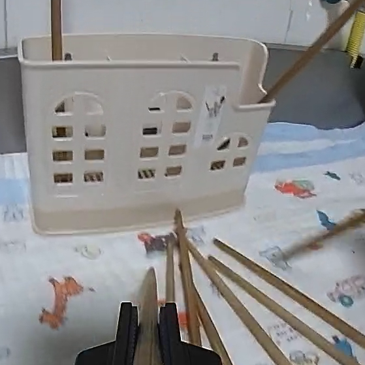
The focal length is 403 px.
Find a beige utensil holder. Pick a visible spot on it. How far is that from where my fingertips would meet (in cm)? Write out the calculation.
Where the fingertips would meet: at (148, 318), depth ≈ 13.1 cm
Beige utensil holder: at (139, 131), depth ≈ 27.4 cm
Ahead = object depth - fingertip depth = 27.4 - 13.1 = 14.3 cm
Right of the fingertips ≈ -0.6 cm
Down from the fingertips ≈ -9.1 cm
Total distance = sqrt(ahead^2 + right^2 + down^2) = sqrt(14.3^2 + (-0.6)^2 + (-9.1)^2) = 17.0 cm
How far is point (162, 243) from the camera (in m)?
0.32
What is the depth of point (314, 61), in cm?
45.7
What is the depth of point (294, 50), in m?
0.44
